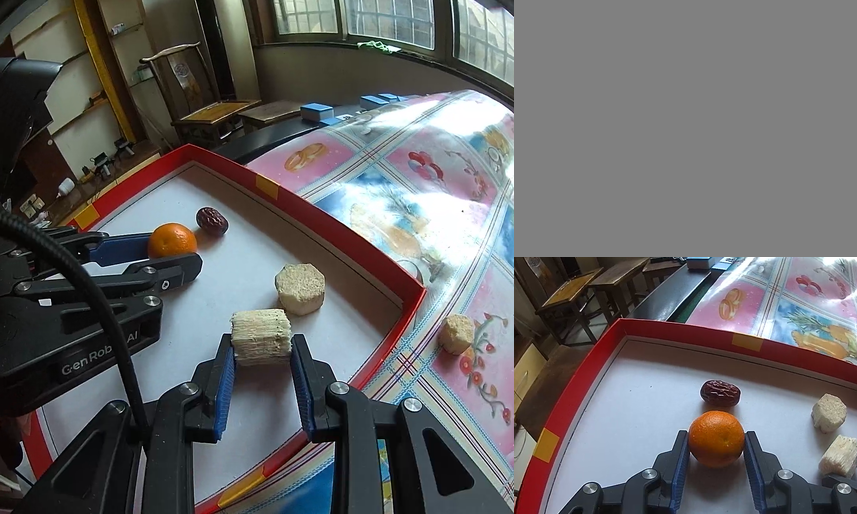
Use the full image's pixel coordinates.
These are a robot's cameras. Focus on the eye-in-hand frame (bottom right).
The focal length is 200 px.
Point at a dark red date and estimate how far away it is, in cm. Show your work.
Location: (720, 393)
Edges: (701, 389), (739, 398)
Apparent span = √((739 − 701)² + (398 − 389)²) = 39 px
True span ≈ 2.7 cm
Distance from the camera = focal length × true span / apparent span = 200 × 2.7 / 39 = 13.8 cm
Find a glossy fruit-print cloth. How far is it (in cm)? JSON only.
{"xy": [809, 308], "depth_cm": 23.1}
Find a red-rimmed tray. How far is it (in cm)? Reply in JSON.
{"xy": [582, 373], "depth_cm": 14.1}
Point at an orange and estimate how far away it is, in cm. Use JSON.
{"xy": [716, 438], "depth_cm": 10.4}
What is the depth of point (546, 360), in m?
1.088
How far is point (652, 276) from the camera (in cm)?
96.9
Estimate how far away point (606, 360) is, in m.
0.169
